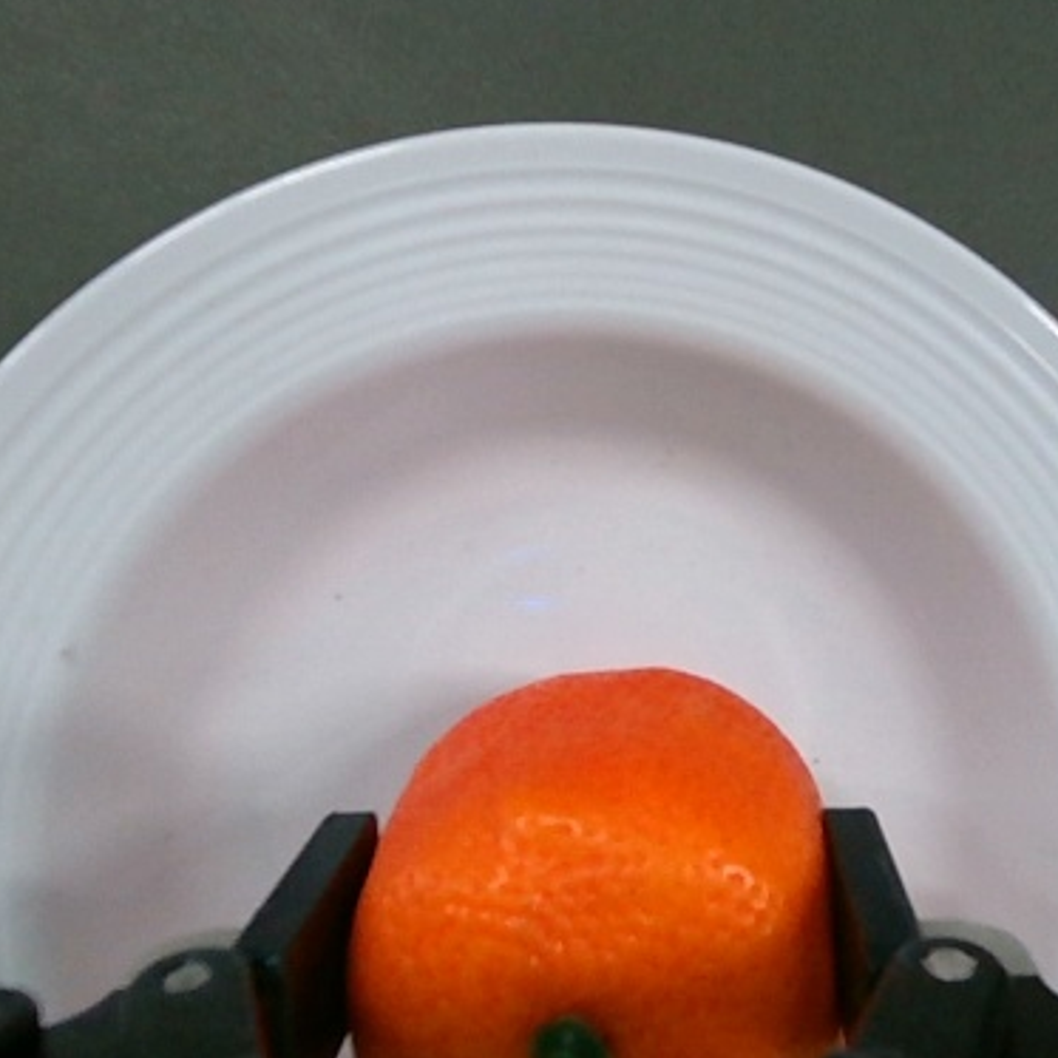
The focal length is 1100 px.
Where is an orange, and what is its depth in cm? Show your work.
Pixel: (585, 914)
Endpoints: (355, 914), (829, 914)
Size in pixels = 829 − 355 = 474 px
Real size ≈ 5.7 cm
Depth = focal length × real size / size in pixels = 1100 × 5.7 / 474 = 13.2 cm
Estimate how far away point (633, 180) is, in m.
0.171
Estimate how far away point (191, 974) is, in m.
0.113
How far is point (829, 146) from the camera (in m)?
0.207
